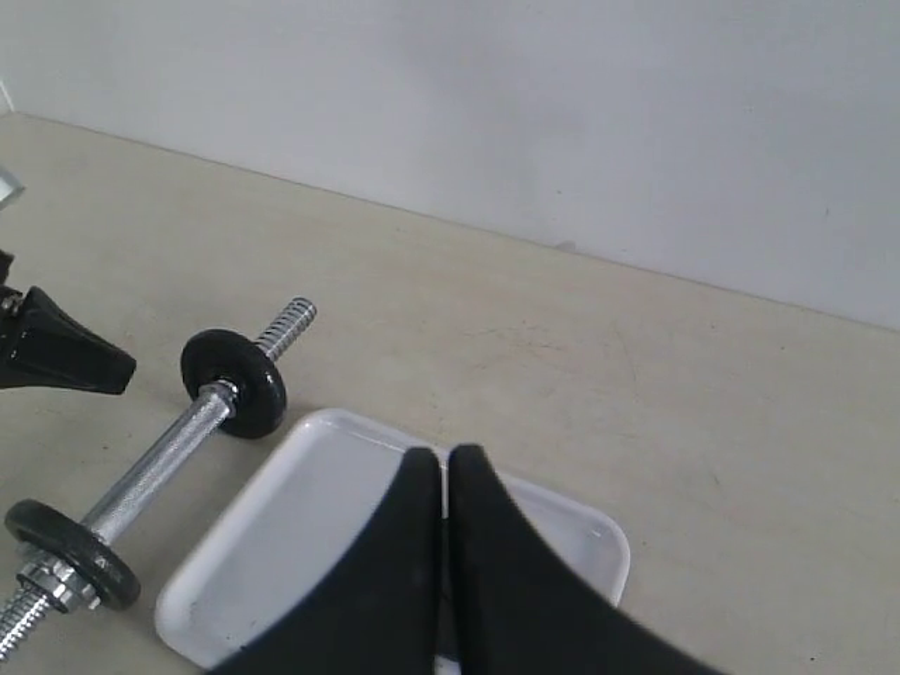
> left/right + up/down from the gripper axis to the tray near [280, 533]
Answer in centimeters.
left: 11 cm / down: 24 cm
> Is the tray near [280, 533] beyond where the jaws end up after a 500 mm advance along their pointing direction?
no
